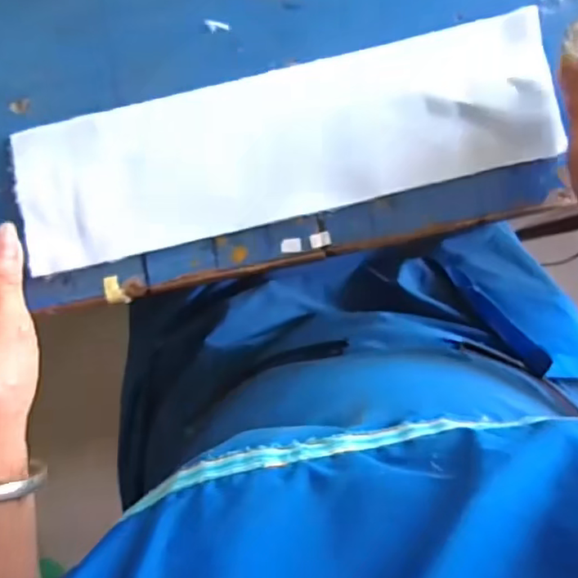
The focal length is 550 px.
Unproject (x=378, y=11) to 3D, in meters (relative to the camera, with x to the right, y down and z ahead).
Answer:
(0.057, -0.179, 0.352)

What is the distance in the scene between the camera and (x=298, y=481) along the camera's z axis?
21.7 cm

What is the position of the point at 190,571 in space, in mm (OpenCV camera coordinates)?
(-34, 98, 194)

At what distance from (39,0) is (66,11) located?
0.018 metres

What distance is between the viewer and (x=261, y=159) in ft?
1.149

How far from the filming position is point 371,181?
34.4 centimetres

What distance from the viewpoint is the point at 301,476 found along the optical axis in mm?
219

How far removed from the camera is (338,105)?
347 millimetres

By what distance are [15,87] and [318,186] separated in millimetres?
203

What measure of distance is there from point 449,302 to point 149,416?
26.0 centimetres

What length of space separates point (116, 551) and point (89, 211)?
0.681ft

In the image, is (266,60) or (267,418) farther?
(266,60)

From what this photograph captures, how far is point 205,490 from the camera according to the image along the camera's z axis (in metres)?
0.220

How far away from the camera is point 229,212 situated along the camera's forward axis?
349 millimetres

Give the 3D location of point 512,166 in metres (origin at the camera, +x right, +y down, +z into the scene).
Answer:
(0.141, -0.078, 0.347)

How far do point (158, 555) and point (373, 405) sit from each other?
130 mm

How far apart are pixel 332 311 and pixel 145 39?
0.240 metres

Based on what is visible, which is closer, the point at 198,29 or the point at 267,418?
the point at 267,418

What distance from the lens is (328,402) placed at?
0.989ft

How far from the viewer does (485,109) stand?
1.125ft
